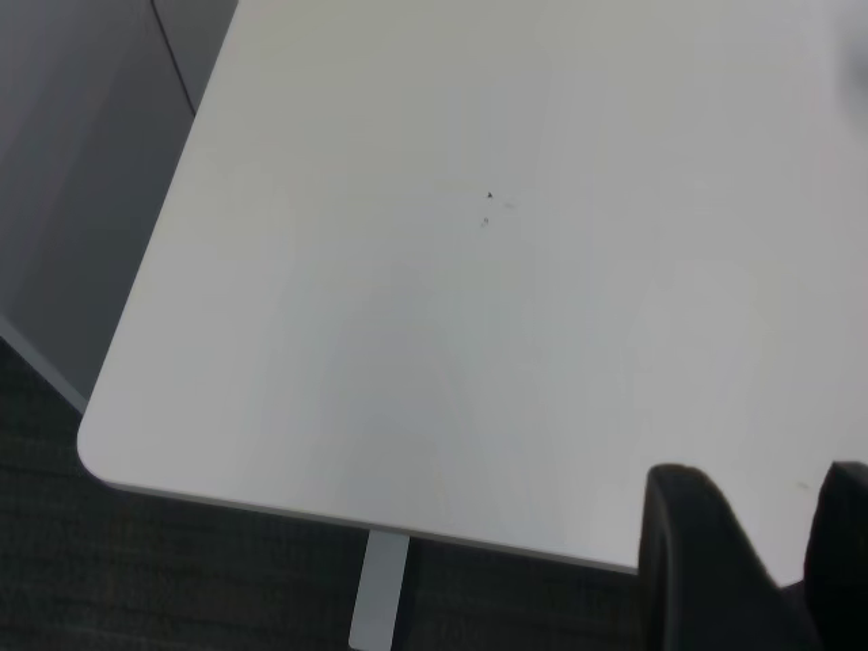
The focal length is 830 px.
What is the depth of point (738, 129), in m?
0.596
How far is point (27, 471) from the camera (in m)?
1.239
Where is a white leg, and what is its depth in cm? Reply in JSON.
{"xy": [375, 613], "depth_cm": 110.8}
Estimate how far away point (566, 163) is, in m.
0.587
